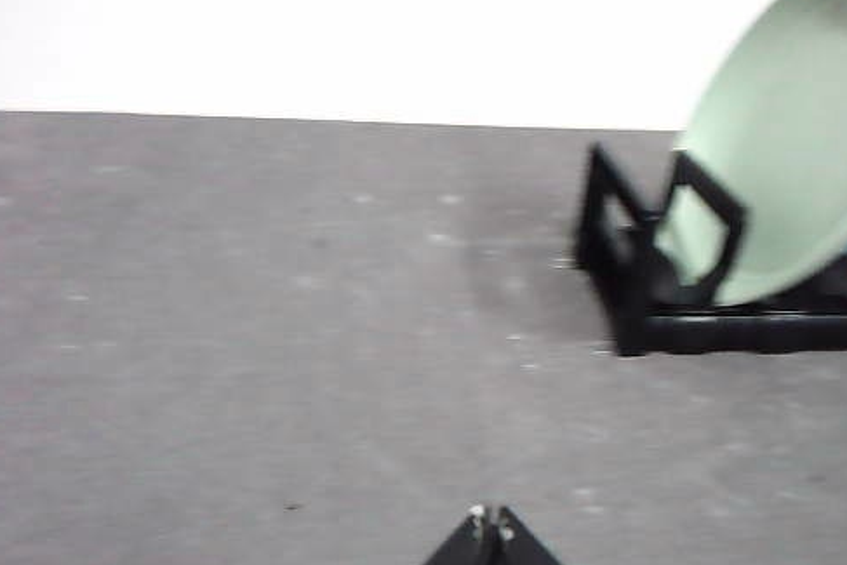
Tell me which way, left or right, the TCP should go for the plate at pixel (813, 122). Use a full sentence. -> To center on the plate at pixel (813, 122), the arm must translate right.
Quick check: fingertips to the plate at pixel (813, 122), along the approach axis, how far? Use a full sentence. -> Depth-wise, along the approach, the plate at pixel (813, 122) lies in front of the fingers by 34.7 centimetres.
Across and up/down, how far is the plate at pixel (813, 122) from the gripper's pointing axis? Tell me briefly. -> Move 17.9 centimetres right and 4.9 centimetres up.
